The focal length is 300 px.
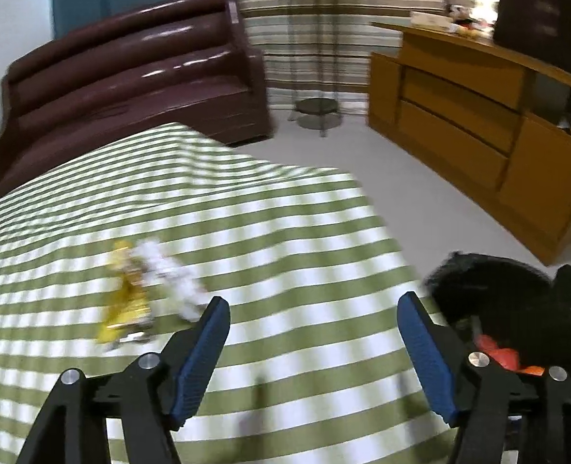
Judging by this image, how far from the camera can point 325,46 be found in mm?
1564

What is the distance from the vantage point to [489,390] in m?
0.055

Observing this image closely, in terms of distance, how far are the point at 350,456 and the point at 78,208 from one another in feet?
1.259

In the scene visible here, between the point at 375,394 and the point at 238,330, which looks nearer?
the point at 375,394

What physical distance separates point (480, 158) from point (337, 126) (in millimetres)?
956

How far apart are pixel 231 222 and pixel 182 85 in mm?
1729

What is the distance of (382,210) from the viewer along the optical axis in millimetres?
1121

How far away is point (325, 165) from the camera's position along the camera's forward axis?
4.587ft

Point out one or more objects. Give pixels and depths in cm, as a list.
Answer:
- green checked tablecloth (285, 239): 21.8 cm
- wooden cabinet (477, 127): 92.2 cm
- yellow wrapper (124, 302): 17.7 cm
- dark brown sofa (139, 84): 150.7 cm
- crumpled white paper (173, 275): 18.2 cm

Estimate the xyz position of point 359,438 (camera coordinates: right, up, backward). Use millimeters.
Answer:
(33, -101, -116)

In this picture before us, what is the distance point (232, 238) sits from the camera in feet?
0.749

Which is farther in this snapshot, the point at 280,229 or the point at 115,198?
the point at 115,198

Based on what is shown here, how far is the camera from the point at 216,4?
4.911 feet

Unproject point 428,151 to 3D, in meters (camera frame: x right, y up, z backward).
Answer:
(0.677, 0.383, -1.260)

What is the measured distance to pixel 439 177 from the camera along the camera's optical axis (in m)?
1.255

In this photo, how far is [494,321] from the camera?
292 mm

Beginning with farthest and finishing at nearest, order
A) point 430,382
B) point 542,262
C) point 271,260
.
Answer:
1. point 542,262
2. point 271,260
3. point 430,382

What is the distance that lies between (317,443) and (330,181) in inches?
8.60
